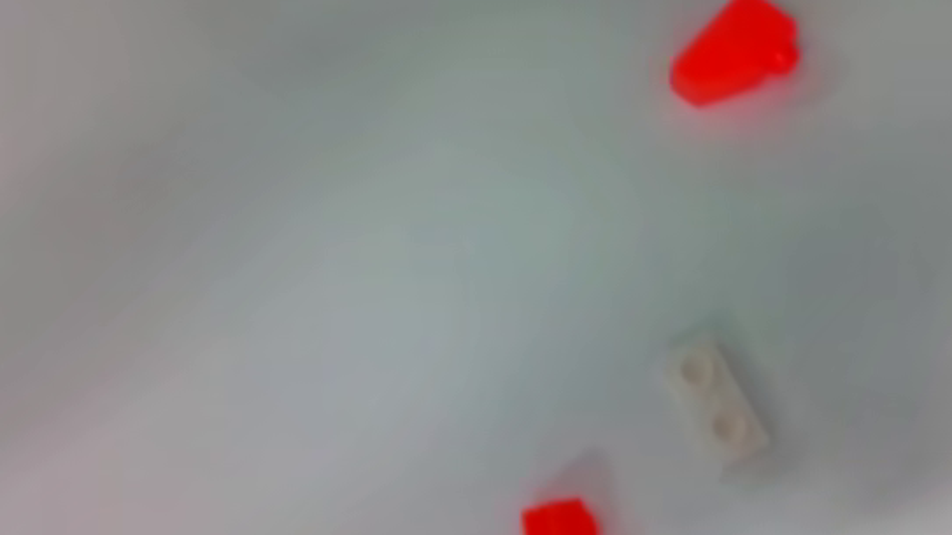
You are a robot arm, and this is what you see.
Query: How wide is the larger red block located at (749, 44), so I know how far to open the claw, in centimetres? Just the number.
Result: 2.2
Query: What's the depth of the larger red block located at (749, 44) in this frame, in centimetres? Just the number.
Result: 29.3
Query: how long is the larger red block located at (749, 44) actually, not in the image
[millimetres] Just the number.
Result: 35
